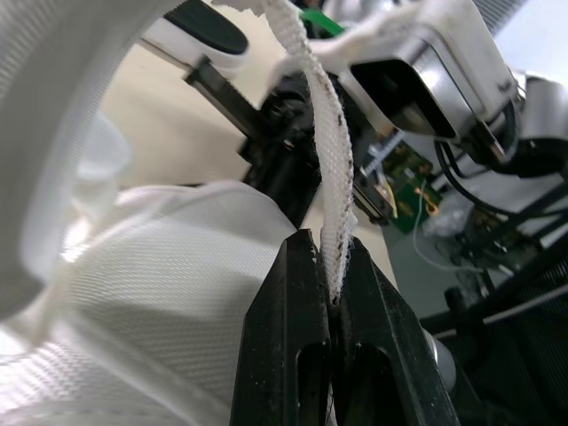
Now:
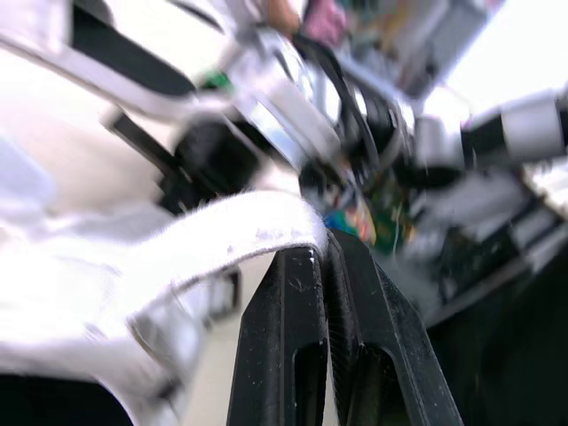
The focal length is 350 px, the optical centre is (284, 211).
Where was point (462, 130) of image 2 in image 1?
out of view
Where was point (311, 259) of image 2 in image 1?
on the gripper
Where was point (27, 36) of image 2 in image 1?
out of view
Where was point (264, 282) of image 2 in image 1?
on the gripper
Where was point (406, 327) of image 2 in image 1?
on the gripper
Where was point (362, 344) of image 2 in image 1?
on the gripper
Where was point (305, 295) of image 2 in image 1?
on the gripper
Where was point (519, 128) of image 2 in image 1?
out of view
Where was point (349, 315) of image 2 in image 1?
on the gripper
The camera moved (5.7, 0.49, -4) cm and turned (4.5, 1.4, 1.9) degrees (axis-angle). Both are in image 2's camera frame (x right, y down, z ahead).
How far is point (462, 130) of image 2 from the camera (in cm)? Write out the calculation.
Match in image 1: out of view, so can't triangulate
Depth ~ 31.2 cm
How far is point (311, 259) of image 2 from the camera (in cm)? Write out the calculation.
Match in image 1: it moves with the camera, so can't triangulate
Depth ~ 7.2 cm
